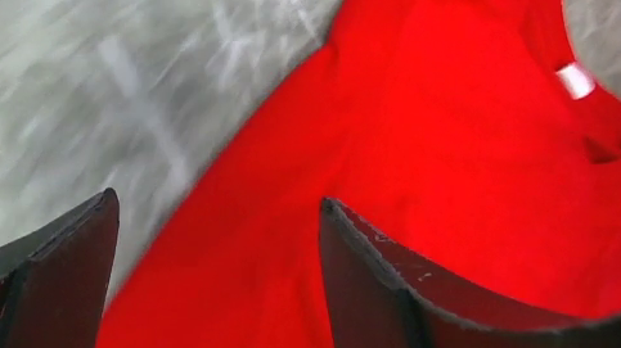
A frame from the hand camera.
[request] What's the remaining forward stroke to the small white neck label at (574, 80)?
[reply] The small white neck label at (574, 80) is 7.3 inches ahead.
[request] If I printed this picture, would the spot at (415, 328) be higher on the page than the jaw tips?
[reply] No.
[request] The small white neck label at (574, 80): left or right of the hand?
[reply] Pretty sure it's right.
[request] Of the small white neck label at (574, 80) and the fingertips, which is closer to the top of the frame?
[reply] The small white neck label at (574, 80) is nearer the top of the frame than the fingertips.
